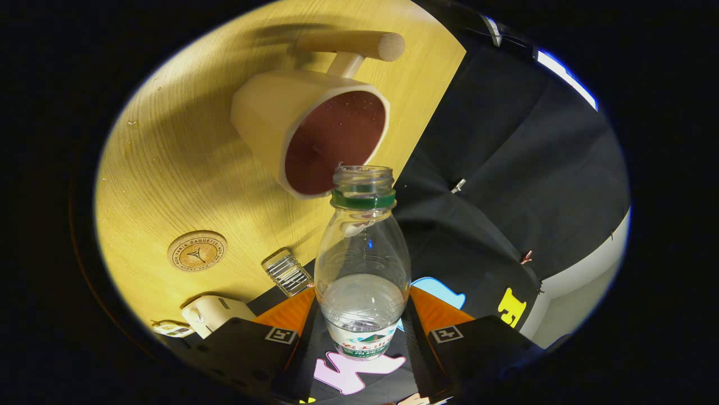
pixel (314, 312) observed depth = 0.094 m
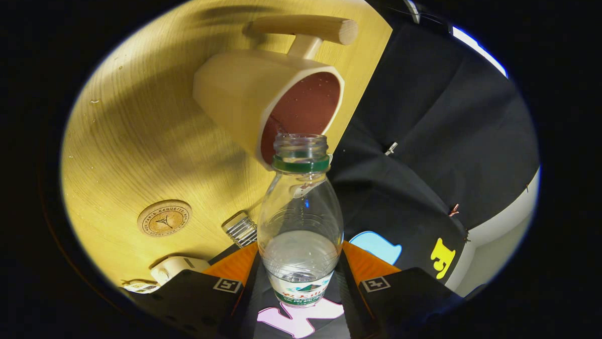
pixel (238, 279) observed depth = 0.072 m
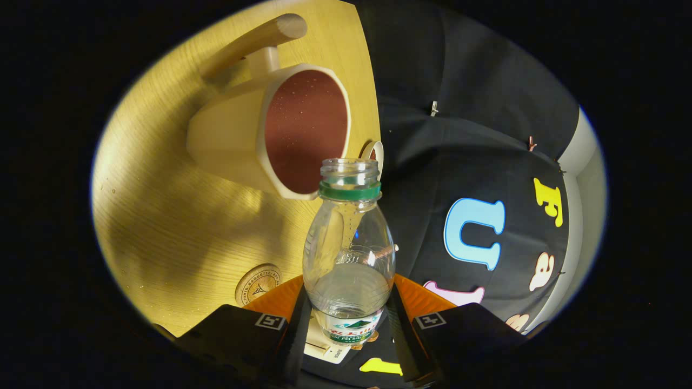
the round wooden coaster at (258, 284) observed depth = 0.192 m
